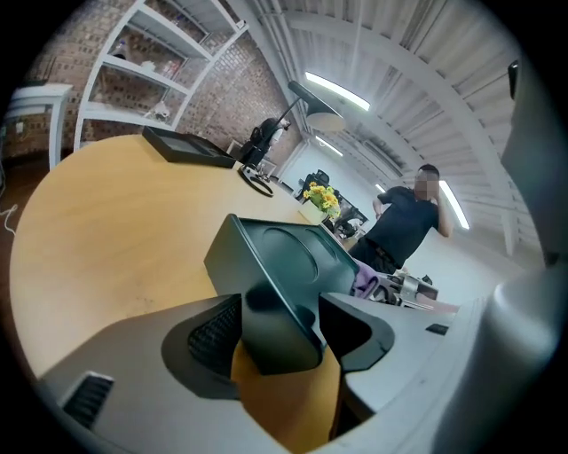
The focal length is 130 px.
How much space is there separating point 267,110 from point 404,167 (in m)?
3.887

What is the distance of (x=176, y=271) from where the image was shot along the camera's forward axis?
12.1 centimetres

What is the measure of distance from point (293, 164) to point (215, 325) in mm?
5671

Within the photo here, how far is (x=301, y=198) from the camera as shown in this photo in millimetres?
2331

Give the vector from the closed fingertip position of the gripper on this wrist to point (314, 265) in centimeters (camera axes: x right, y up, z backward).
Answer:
(2.5, 1.0, -3.0)

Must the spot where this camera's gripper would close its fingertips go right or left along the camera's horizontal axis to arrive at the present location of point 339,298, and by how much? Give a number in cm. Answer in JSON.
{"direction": "right", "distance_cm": 2.9}

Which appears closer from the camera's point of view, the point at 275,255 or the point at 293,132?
the point at 275,255

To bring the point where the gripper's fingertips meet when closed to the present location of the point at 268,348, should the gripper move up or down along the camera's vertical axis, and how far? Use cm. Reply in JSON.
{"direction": "down", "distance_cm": 4.3}

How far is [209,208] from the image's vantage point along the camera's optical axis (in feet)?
0.808

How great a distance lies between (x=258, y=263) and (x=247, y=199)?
1.069 ft

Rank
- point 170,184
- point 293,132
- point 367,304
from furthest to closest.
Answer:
point 293,132, point 170,184, point 367,304

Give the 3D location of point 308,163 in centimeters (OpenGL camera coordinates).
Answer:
(95.8, 244.1, -493.2)

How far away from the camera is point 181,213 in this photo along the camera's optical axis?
187 mm

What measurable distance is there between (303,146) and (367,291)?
5.782 metres

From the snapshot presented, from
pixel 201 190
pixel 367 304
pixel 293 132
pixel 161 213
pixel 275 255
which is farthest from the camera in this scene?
pixel 293 132

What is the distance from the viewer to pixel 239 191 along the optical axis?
401 millimetres

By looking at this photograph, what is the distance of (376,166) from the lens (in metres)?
3.463

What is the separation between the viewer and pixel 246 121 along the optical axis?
2518mm

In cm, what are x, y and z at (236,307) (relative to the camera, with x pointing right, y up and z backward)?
(-3.3, -5.7, -8.3)

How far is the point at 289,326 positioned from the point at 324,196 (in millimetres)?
570

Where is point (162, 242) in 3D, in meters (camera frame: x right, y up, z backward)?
(-0.149, -0.021, -0.132)

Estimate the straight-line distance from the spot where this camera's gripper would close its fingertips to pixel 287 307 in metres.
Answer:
0.028

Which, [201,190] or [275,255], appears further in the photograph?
[201,190]

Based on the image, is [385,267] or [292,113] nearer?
[385,267]

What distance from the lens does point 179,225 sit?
0.169 metres

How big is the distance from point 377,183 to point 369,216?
4.229 feet

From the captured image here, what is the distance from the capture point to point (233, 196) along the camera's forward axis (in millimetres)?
355
